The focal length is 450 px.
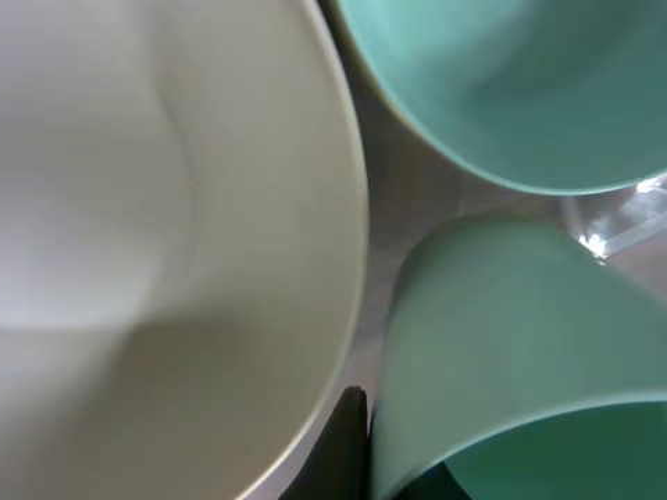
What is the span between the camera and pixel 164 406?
0.453 ft

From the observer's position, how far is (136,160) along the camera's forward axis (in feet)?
0.446

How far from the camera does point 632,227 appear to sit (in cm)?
18.4

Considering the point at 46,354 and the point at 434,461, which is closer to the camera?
the point at 434,461

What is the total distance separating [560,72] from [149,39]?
11.4 centimetres

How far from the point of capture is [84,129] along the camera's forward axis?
5.20 inches

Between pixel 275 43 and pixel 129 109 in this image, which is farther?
pixel 129 109

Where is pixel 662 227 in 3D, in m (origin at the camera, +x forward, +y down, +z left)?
(0.185, -0.010, -0.146)

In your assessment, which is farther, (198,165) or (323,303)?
(198,165)

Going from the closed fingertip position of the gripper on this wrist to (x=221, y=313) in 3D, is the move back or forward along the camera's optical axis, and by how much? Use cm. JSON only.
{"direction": "forward", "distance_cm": 4.3}

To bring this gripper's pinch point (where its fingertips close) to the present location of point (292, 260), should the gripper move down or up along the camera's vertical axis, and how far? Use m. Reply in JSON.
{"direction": "up", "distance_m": 0.031}

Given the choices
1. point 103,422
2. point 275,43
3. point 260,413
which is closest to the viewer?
point 275,43

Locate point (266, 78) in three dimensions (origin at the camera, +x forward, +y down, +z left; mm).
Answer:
(103, -39, 15)

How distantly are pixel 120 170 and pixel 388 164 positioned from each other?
0.086m

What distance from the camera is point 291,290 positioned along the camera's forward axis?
4.64 inches

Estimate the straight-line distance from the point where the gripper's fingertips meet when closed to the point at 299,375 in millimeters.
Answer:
24

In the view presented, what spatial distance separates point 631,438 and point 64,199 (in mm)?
179

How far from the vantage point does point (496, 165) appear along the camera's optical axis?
0.106 meters

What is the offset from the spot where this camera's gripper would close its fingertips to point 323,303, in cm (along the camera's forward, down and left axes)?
(1.4, -2.1, 1.1)

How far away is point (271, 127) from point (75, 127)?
0.061 m

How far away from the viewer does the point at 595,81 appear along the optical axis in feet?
0.403

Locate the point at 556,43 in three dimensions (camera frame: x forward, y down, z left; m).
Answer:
(0.127, -0.061, -0.066)

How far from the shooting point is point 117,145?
13.4cm

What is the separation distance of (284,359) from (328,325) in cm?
1.9

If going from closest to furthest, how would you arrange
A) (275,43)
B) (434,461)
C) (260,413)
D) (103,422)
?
(434,461), (275,43), (260,413), (103,422)

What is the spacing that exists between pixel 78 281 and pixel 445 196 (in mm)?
128

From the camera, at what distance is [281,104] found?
10.4 centimetres
